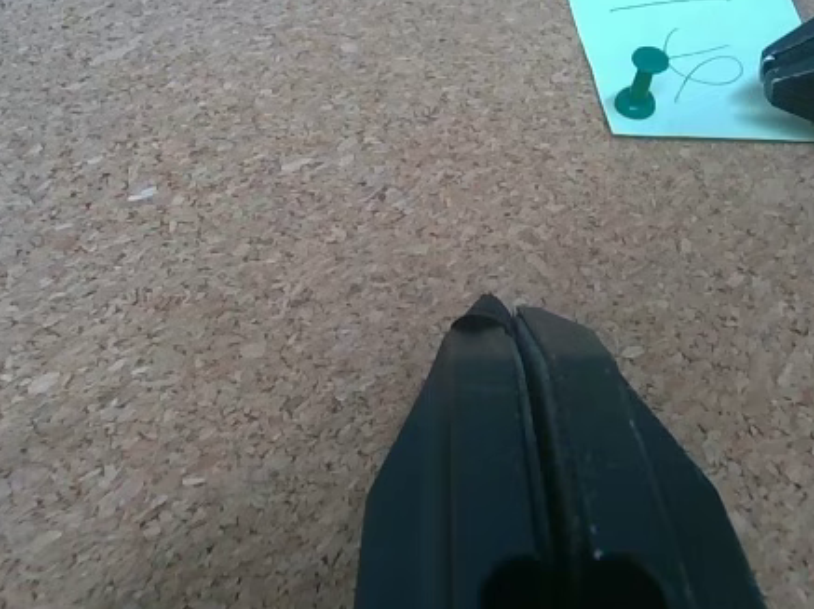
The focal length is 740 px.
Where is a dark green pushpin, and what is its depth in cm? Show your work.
Pixel: (634, 103)
Edges: (630, 118), (654, 47)
Size in the image = √((654 − 630)² + (118 − 47)²) = 75 px
Real size ≈ 1.4 cm
Distance = focal length × real size ÷ size in the image = 740 × 1.4 ÷ 75 = 13.8 cm
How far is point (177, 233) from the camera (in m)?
0.117
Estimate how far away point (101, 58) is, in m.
0.144
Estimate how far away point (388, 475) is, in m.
0.070
